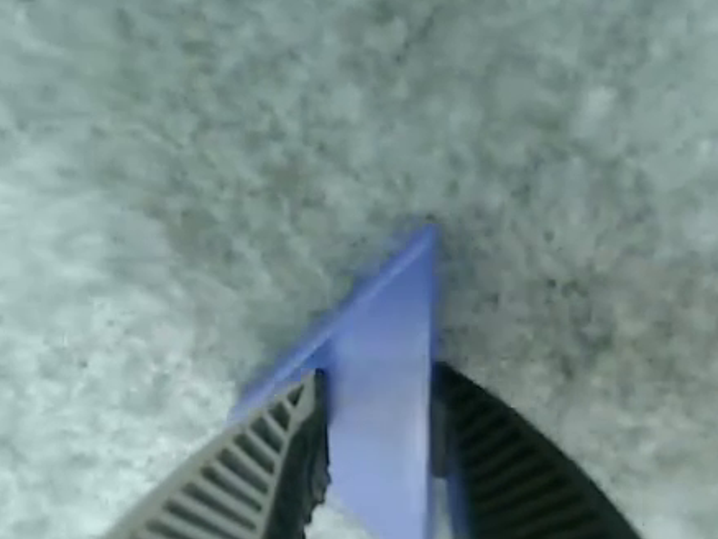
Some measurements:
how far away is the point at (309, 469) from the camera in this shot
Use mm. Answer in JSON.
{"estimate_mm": 110}

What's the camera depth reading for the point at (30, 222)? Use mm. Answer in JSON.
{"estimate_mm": 116}

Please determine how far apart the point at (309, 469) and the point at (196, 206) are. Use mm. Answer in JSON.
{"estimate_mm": 43}

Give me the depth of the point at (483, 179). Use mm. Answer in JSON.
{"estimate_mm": 110}

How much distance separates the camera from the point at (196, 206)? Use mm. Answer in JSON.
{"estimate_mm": 114}

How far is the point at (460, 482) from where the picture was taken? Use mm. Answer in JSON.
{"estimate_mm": 99}

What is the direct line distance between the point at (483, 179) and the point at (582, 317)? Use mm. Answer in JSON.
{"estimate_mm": 29}

